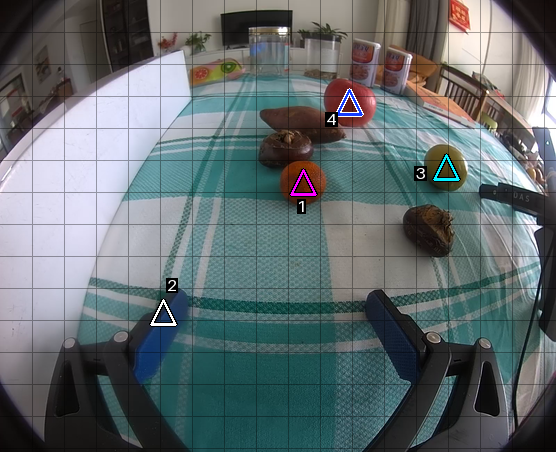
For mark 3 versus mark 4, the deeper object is mark 4.
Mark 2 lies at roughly 3.3 inches from the camera.
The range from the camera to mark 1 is 5.4 inches.
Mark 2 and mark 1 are 4.4 inches apart.
